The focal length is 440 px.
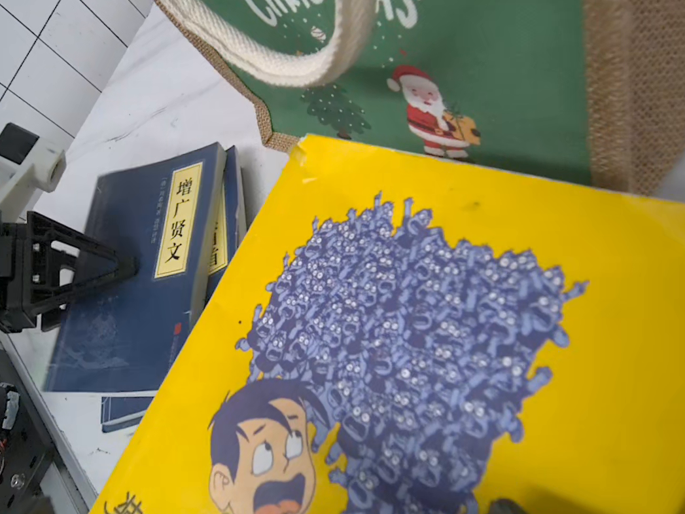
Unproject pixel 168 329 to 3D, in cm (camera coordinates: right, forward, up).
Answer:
(-11.2, 26.5, -4.4)

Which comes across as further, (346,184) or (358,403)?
(346,184)

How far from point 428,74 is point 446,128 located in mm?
32

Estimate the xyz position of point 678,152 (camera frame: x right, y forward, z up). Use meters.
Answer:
(0.136, 0.210, 0.040)

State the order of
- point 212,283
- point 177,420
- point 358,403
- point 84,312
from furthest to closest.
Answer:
point 84,312
point 212,283
point 177,420
point 358,403

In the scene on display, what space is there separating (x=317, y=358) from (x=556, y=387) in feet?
0.215

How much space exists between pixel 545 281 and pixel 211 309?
119mm

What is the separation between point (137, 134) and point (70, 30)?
0.276 meters

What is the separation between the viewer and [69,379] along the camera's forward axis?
0.306 metres

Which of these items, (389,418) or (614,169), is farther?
(614,169)

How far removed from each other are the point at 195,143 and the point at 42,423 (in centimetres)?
27.9

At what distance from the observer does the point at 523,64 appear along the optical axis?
0.170 metres

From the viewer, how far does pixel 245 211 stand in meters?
0.333

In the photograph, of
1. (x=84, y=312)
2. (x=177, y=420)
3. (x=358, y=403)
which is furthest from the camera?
(x=84, y=312)

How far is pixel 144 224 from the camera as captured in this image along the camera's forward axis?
0.332 m

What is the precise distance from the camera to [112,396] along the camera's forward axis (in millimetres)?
291

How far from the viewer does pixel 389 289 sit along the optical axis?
14.3 centimetres

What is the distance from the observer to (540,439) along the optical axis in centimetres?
10.7

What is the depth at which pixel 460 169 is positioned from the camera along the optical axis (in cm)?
14.8

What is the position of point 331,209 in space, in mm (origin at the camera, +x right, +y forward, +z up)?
(-6, 169, 16)

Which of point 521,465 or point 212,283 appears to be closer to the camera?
point 521,465

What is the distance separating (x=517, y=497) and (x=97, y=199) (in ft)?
1.363

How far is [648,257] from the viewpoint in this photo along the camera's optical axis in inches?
4.56
